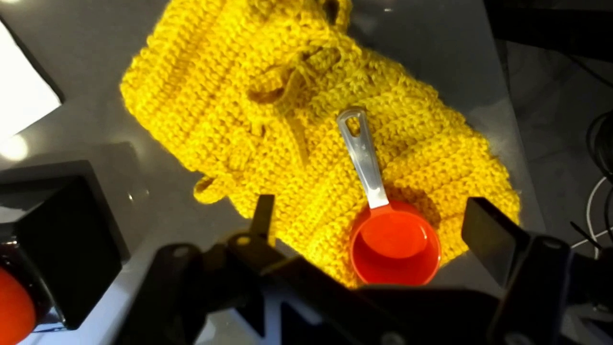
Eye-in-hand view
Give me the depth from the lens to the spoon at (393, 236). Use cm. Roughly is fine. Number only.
27
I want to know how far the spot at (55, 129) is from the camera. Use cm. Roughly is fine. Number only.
28
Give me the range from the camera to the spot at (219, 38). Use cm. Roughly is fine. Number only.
23
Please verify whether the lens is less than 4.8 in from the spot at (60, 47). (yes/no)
no
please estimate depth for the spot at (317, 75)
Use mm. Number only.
224
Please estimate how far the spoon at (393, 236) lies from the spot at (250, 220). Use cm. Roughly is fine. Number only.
12
